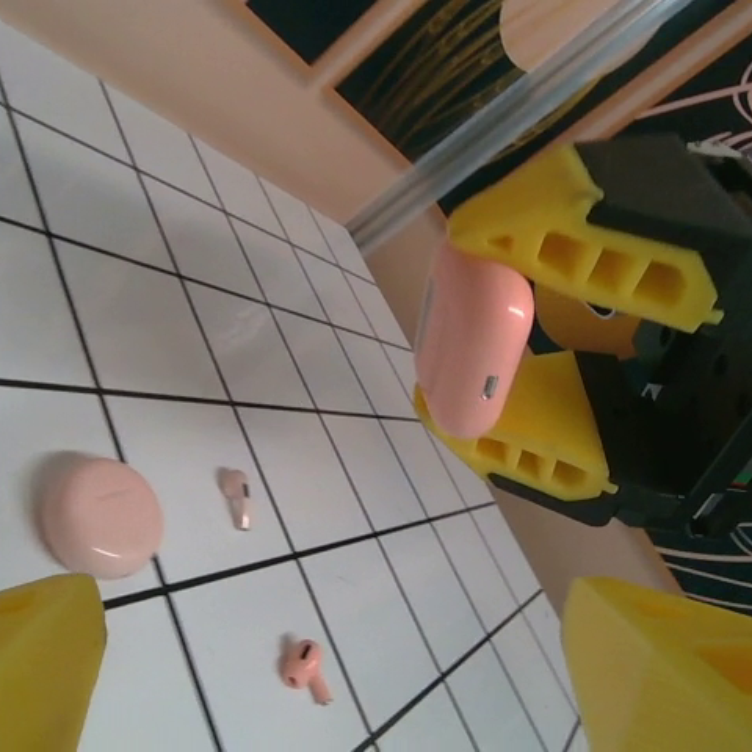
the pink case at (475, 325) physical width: 3.0 cm
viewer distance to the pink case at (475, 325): 15.8 cm
